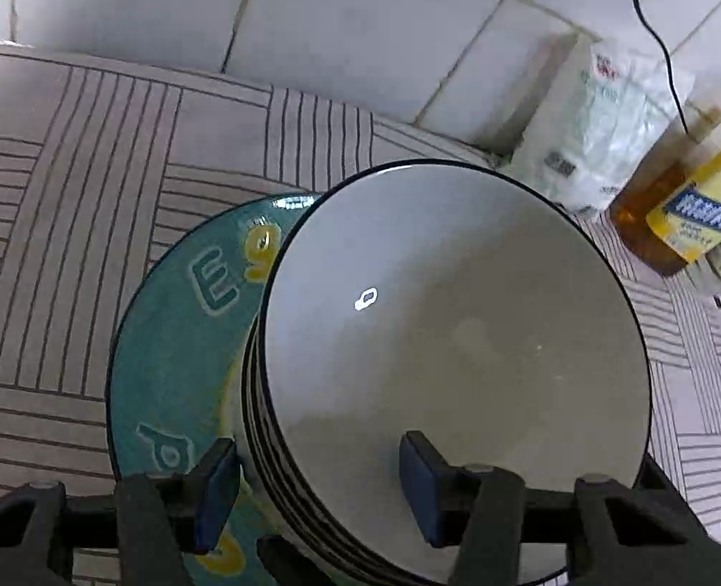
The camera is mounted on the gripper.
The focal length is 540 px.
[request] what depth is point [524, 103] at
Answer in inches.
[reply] approximately 15.3 inches
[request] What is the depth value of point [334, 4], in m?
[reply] approximately 0.306 meters
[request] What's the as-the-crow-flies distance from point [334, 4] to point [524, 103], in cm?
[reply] approximately 17.0 centimeters
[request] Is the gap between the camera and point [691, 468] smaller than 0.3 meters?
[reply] nope
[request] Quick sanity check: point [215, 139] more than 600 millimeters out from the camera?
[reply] nope
